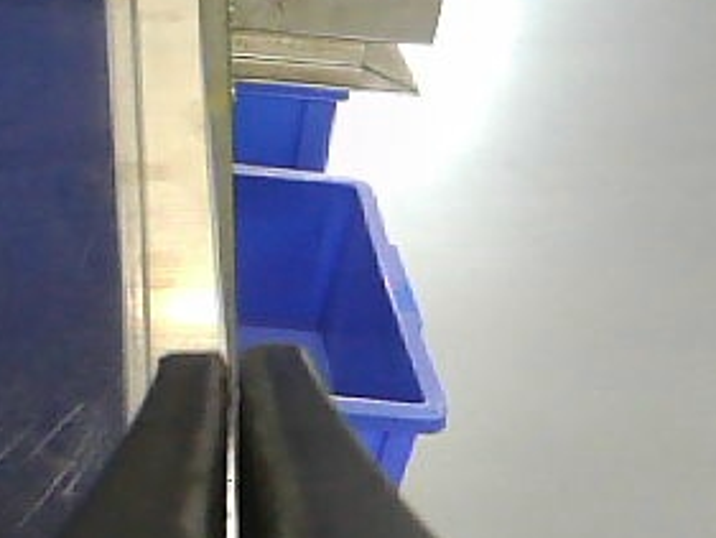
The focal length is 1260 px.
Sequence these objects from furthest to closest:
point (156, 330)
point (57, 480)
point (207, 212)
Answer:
point (207, 212) > point (156, 330) > point (57, 480)

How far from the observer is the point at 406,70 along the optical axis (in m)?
0.767

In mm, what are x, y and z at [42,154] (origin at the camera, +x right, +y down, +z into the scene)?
(-120, -43, 471)

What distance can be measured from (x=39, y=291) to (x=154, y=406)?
12.04 inches

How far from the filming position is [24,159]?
0.467 metres

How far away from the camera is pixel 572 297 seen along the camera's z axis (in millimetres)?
1781

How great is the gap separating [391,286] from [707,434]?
23.63 inches

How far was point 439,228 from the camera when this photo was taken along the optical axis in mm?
1916

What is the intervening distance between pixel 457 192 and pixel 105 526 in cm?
192.9

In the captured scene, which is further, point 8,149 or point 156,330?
point 8,149

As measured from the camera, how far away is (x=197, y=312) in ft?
1.285

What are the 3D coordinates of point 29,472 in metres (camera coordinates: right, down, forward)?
(-0.085, 0.053, 0.330)

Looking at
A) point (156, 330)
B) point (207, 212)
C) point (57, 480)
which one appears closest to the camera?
point (57, 480)

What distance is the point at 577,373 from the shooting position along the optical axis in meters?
1.645

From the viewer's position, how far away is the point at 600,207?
198.2 cm

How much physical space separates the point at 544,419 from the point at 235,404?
1.488 meters

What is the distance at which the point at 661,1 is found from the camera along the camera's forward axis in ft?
8.779

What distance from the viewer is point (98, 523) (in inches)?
3.42

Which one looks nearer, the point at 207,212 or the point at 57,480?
the point at 57,480

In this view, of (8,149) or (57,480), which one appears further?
(8,149)

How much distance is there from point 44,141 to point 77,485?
0.192 metres

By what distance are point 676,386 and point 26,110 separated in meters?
1.260

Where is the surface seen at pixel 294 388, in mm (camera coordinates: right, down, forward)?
(-5, 10, 109)
